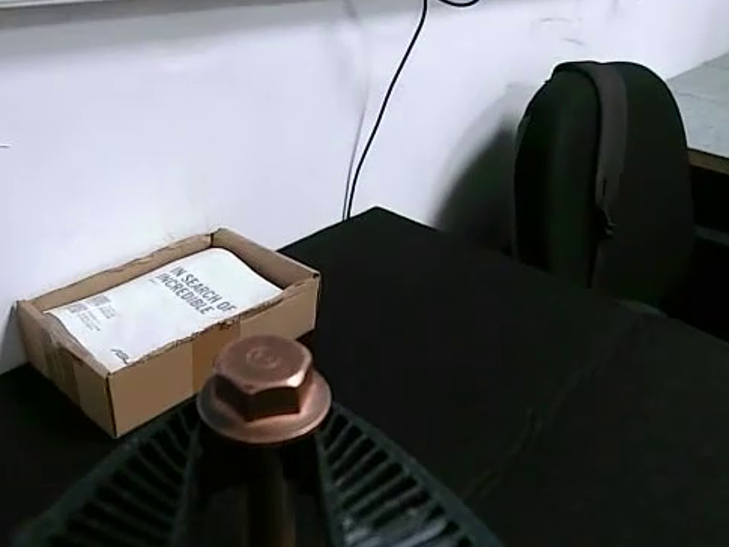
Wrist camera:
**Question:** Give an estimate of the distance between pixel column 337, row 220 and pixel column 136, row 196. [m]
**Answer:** roughly 0.266 meters

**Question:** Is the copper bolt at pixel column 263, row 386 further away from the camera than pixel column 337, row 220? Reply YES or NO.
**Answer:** NO

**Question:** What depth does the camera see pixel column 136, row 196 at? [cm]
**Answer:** roughly 47.4 centimeters

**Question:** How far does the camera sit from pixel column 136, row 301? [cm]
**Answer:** roughly 44.5 centimeters

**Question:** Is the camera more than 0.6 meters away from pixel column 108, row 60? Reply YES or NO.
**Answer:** NO

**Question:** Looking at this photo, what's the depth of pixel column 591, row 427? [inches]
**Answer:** roughly 18.8 inches

